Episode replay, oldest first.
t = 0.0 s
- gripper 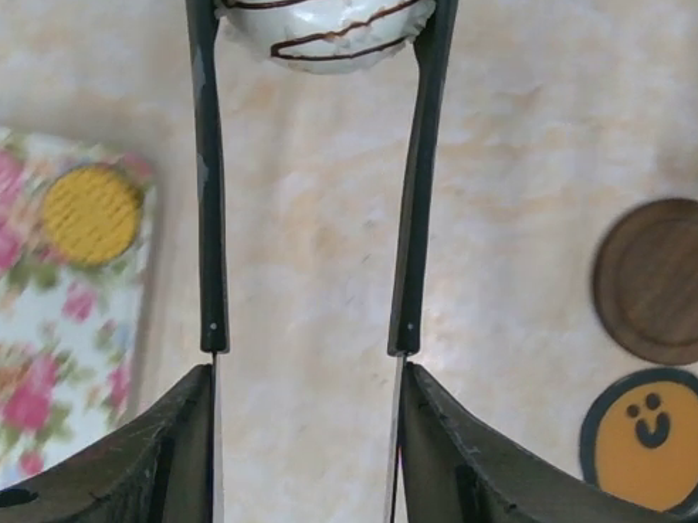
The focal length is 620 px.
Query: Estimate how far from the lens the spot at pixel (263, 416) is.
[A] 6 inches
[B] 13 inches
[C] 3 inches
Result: B
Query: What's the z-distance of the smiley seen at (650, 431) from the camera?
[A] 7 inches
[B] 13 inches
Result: B
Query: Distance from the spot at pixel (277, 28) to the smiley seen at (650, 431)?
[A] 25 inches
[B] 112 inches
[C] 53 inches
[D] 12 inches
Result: D
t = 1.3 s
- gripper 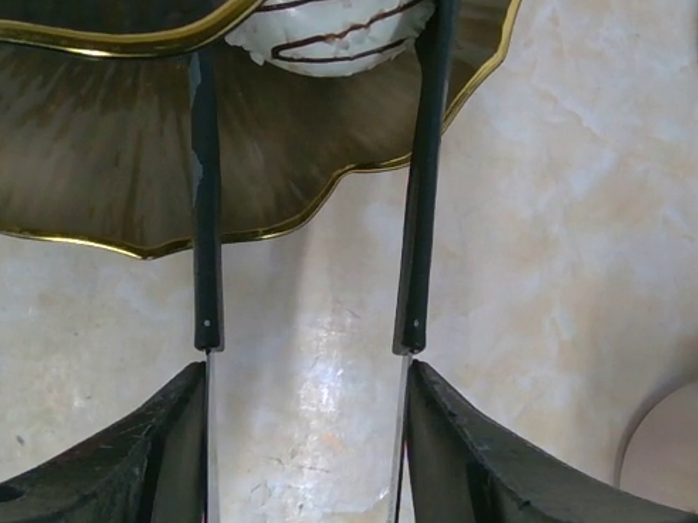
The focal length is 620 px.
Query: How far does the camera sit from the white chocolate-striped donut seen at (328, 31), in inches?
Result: 6 inches
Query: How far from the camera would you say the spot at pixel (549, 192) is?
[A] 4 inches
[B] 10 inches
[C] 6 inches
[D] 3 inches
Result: B
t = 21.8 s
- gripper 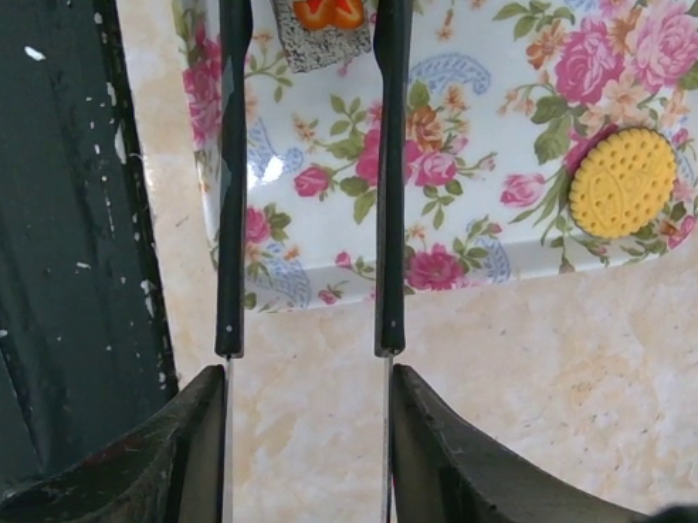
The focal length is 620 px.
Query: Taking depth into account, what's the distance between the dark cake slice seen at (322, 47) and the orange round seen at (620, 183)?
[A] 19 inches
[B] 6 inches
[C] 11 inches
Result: B
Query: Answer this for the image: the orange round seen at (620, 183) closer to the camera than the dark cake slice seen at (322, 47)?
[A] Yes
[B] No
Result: B
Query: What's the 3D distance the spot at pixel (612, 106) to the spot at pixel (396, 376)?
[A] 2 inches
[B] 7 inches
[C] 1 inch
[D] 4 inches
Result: B
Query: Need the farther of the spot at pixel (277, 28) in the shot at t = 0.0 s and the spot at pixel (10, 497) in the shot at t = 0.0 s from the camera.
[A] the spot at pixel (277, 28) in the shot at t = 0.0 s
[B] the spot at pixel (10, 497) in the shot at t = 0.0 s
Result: A
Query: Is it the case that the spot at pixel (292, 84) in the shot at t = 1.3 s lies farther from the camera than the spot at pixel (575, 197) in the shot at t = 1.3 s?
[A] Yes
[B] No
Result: B
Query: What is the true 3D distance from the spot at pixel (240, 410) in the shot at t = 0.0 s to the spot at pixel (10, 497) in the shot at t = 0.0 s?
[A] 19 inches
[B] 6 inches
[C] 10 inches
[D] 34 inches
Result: C
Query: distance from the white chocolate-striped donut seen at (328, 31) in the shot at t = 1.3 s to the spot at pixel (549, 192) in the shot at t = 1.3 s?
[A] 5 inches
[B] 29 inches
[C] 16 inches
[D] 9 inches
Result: A
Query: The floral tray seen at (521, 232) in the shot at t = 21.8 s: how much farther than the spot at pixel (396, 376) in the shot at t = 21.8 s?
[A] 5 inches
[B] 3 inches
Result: A
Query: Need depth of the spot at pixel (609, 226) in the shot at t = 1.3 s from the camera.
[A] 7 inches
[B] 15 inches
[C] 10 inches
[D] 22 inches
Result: C
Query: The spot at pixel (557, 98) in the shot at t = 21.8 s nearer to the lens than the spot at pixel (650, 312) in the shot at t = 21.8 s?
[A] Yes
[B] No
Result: A
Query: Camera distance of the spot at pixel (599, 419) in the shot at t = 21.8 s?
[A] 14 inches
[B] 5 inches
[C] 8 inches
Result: A
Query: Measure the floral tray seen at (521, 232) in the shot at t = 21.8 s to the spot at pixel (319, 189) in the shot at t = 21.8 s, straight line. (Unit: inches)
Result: 4 inches
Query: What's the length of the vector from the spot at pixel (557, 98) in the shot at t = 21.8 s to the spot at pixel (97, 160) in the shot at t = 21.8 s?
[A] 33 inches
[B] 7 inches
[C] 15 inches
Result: B
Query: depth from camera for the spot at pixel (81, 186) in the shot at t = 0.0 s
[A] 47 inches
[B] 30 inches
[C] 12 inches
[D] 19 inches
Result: C
